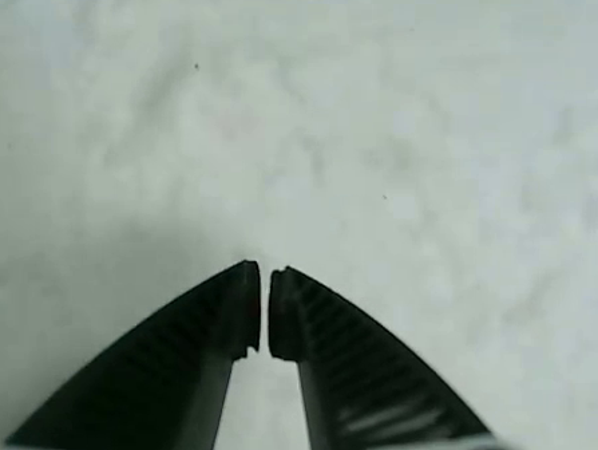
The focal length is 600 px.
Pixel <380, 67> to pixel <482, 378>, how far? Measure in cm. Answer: 9.8
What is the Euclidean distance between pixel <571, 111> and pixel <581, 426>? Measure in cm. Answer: 9.6
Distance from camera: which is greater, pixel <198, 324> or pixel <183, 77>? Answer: pixel <183, 77>
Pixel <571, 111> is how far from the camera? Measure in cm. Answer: 19.4
